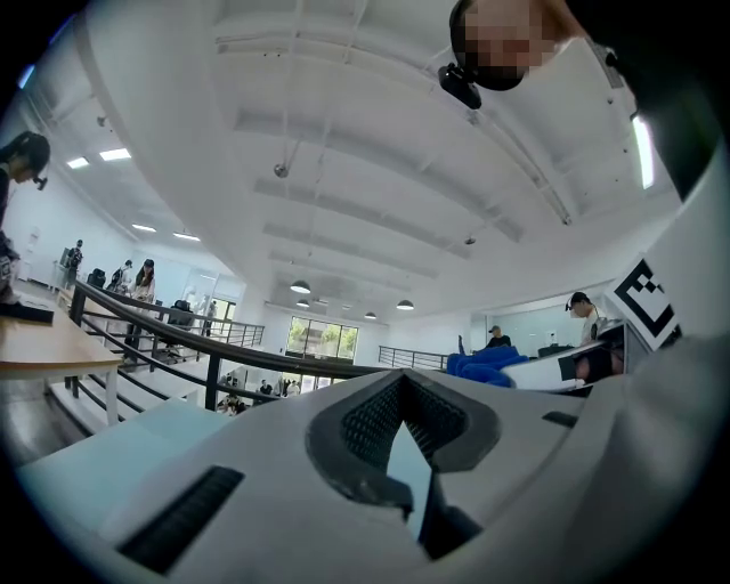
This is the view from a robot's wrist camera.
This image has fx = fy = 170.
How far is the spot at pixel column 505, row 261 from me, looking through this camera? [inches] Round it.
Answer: Its depth is about 147 inches.
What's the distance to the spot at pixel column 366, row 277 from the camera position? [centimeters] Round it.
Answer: Estimated at 621 centimeters.
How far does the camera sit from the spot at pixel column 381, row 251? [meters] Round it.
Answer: Estimated at 5.10 meters.
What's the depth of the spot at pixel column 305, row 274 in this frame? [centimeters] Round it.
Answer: Maybe 652 centimeters.
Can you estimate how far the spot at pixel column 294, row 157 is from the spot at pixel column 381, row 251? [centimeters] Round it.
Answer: Looks like 340 centimeters.
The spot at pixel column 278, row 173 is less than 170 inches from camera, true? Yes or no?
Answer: Yes.
